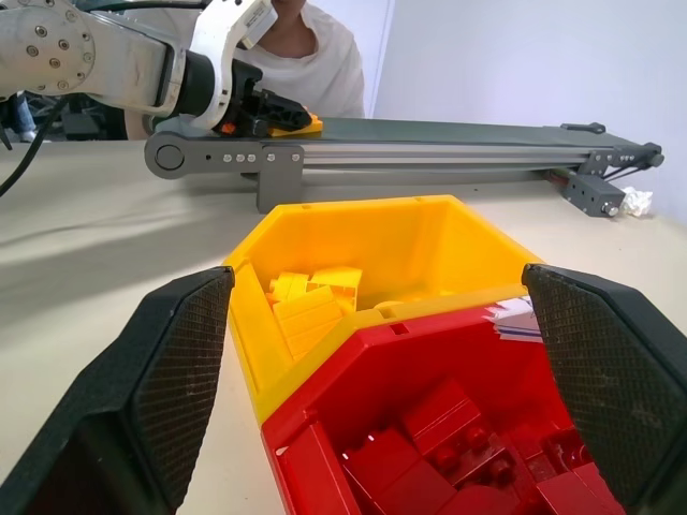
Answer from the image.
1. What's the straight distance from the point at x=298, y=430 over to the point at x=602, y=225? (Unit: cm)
About 50.7 centimetres.
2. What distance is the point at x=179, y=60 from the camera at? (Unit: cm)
Its depth is about 31.3 centimetres.
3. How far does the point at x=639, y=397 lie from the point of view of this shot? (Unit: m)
Looks like 0.065 metres.
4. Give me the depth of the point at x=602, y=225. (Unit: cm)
52.4 centimetres or so.
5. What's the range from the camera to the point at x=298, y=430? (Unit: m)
Approximately 0.167 metres.
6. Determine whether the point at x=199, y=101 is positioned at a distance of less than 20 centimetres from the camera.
nope
